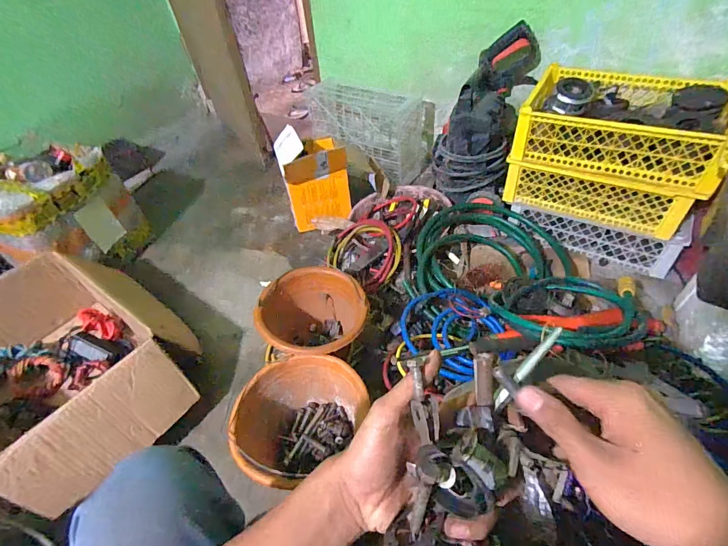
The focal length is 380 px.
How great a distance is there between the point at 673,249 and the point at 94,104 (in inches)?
83.59

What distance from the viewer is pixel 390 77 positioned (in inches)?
49.96

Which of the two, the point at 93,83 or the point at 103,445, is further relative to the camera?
the point at 93,83

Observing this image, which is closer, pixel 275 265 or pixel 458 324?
pixel 458 324

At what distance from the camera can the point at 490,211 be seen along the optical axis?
112.6 cm

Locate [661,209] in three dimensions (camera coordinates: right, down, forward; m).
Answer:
(0.693, -0.148, 0.880)

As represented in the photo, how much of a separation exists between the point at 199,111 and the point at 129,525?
1.924 meters

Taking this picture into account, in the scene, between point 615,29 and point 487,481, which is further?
point 615,29

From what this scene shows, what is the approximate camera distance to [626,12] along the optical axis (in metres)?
0.897

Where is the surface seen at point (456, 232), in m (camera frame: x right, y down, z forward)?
(0.281, -0.124, 1.145)

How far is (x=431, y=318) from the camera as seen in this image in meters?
0.873

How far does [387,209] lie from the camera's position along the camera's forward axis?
1277 millimetres

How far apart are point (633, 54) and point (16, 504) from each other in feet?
5.214

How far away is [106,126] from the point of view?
1626 millimetres

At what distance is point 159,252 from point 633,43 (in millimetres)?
1462

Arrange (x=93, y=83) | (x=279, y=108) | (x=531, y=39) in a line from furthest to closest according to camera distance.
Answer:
(x=279, y=108), (x=93, y=83), (x=531, y=39)

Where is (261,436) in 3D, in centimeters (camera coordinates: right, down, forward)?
(-19.8, 31.6, 73.0)

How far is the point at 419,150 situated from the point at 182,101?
1214 mm

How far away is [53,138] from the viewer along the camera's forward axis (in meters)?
1.461

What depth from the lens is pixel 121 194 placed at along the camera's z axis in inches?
45.09

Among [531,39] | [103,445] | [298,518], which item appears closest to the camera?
[298,518]

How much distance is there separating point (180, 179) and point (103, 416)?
1164 millimetres

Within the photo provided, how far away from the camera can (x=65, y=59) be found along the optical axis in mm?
1500
